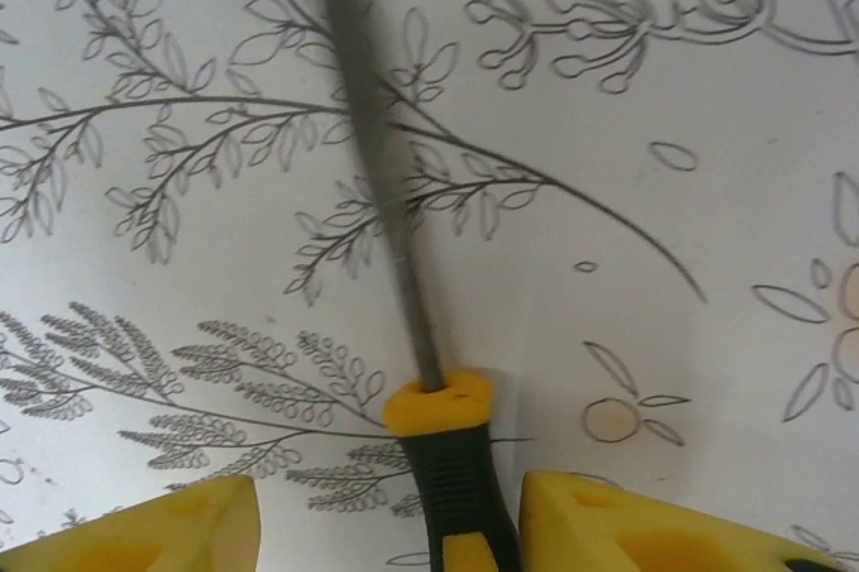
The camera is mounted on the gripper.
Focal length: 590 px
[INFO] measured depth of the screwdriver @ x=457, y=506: 93 mm
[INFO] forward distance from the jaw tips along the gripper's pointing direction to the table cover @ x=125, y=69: 30 mm
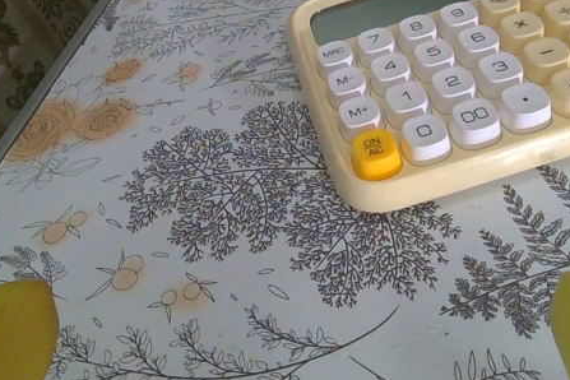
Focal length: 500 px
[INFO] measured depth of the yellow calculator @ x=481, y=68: 190 mm
